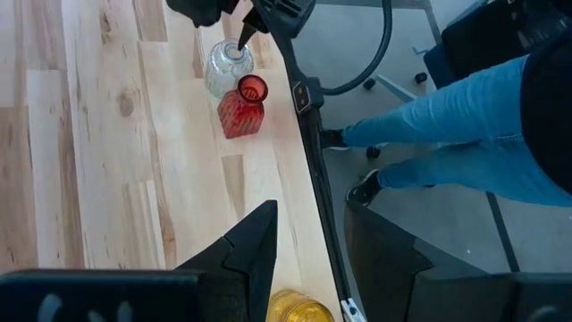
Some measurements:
Is the vase lip @ <251, 81>'s width bigger than 2 cm?

Yes

How far apart are the red vase @ <241, 107> and the vase lip @ <251, 81> in real space, point to point in cm?

3.9

What depth does the camera see the red vase at in cm?

37.1

